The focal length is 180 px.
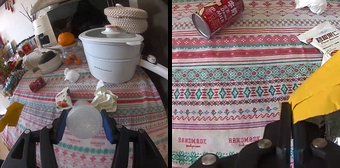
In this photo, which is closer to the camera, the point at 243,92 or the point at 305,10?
the point at 243,92

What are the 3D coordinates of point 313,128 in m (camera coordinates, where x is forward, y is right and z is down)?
(0.095, 0.031, 0.026)

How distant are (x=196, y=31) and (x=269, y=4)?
0.158m

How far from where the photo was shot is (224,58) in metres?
0.277

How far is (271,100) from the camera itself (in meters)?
0.250

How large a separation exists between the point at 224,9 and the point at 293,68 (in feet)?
0.486

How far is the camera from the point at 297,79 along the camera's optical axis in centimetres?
26.6

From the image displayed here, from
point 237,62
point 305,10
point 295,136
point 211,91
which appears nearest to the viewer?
point 295,136

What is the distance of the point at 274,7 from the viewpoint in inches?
13.27

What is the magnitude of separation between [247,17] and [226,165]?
0.954 feet

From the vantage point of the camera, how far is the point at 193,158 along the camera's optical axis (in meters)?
0.209

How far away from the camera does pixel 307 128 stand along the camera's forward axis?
3.71 inches

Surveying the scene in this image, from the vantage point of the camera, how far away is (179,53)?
277 millimetres

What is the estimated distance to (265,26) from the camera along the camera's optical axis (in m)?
0.311

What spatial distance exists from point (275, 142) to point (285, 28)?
0.265m

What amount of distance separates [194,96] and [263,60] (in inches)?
4.71

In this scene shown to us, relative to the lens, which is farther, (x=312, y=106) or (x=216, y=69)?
(x=216, y=69)

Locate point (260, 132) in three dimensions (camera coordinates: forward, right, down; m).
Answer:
(0.229, 0.004, 0.064)

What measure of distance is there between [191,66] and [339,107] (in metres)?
0.234

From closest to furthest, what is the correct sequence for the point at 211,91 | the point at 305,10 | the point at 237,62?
1. the point at 211,91
2. the point at 237,62
3. the point at 305,10

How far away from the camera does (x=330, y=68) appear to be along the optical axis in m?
0.111

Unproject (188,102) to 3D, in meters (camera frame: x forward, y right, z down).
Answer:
(0.243, -0.097, 0.028)

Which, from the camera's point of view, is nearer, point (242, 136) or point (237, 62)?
point (242, 136)
